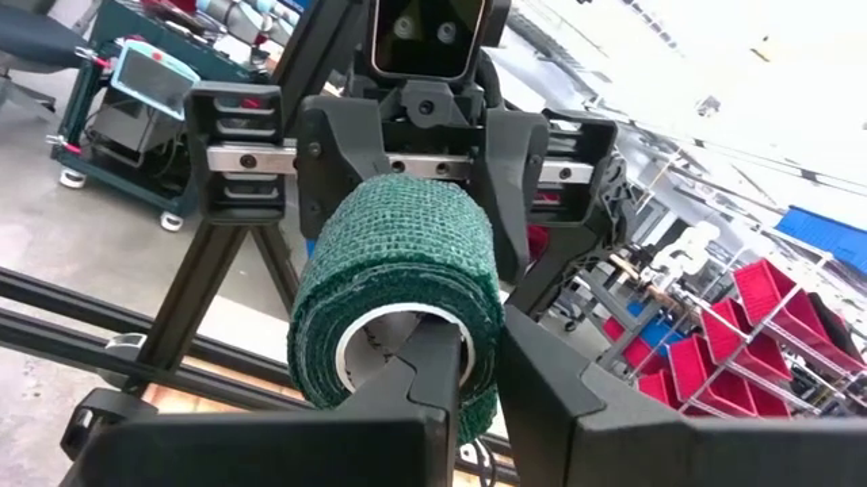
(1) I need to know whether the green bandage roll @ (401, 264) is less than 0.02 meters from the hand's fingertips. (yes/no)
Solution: no
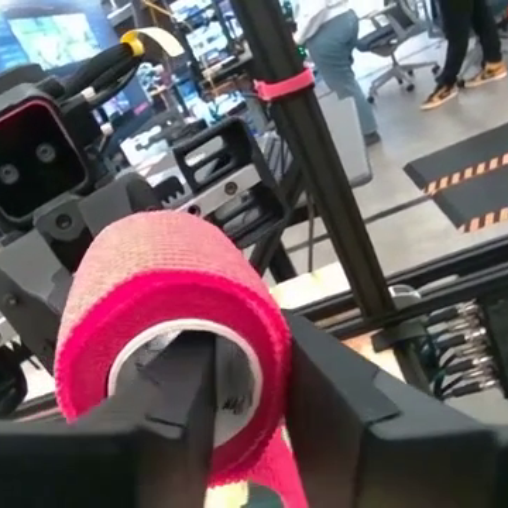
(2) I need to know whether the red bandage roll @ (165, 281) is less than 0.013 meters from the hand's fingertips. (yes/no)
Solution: no
